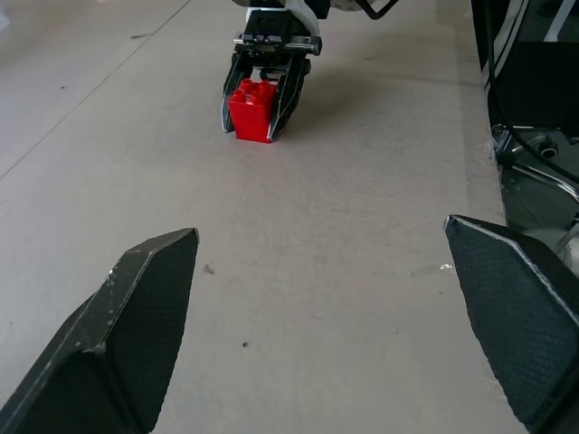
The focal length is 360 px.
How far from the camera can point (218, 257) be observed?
0.219m

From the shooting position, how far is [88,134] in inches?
12.42

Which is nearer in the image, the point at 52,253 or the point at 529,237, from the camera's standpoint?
the point at 529,237

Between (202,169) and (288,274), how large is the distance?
116 mm

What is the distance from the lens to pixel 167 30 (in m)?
0.452

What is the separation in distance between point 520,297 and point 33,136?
0.382 meters

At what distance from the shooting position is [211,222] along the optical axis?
237 mm

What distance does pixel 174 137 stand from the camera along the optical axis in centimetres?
30.2

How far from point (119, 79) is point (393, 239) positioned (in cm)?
33.2

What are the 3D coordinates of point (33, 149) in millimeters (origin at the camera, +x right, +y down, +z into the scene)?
(-220, -59, 307)

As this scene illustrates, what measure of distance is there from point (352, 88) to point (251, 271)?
0.212 metres

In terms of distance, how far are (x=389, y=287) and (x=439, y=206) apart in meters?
0.072

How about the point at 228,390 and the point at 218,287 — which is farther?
the point at 218,287

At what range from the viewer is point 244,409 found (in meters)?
0.162

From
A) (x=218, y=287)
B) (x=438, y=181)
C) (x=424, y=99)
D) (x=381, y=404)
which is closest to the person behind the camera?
(x=381, y=404)

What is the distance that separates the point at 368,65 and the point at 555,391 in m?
0.349

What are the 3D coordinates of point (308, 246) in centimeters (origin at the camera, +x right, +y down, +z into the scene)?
(1.2, 1.7, 22.0)

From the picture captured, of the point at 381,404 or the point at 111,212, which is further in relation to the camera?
the point at 111,212

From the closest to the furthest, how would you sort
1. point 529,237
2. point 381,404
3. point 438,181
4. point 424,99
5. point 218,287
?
point 529,237 → point 381,404 → point 218,287 → point 438,181 → point 424,99

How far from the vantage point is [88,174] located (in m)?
0.280

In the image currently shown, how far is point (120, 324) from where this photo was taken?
0.061 m

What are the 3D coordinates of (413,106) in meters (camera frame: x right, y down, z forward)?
(0.107, -0.097, 0.308)

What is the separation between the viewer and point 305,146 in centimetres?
28.2
